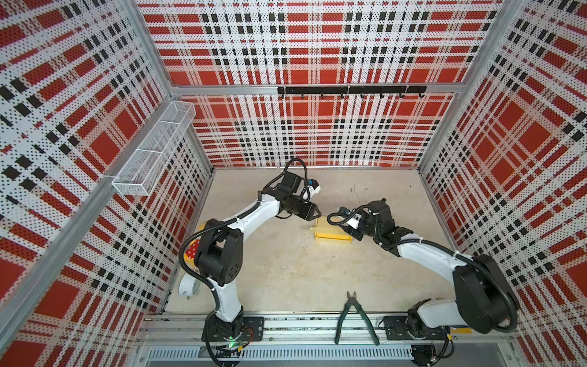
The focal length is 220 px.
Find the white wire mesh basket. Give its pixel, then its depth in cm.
(157, 147), 78.1 cm
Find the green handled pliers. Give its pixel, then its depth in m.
(351, 300), 0.803 m
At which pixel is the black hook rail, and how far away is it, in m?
(282, 91), 0.901 m
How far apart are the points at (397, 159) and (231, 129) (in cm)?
89.1
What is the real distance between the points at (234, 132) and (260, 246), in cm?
56.6
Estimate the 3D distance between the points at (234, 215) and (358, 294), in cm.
55.8
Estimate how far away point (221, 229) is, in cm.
52.1
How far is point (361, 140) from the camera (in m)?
1.162
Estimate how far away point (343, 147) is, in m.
1.198
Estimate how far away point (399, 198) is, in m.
1.094
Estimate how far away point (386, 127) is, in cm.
109.1
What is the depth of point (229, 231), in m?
0.514
